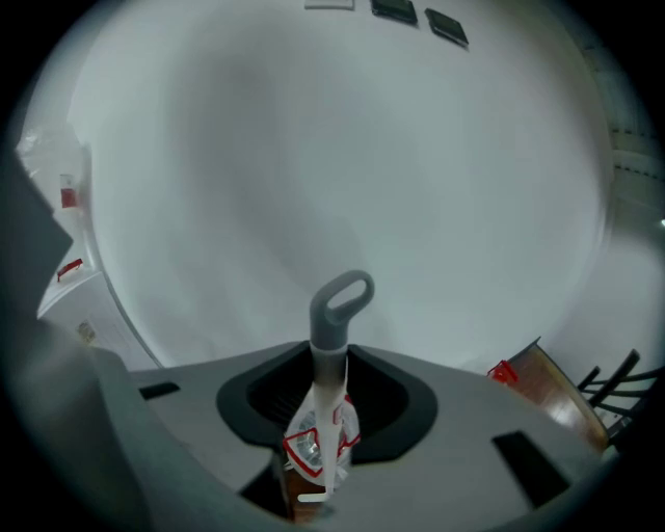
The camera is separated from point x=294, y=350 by 8.9 centimetres.
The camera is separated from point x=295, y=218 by 22.4 centimetres.
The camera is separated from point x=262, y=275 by 25.5 centimetres.
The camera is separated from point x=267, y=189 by 20.5 centimetres.
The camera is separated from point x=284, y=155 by 18.8 centimetres.
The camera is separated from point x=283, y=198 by 21.2 centimetres.
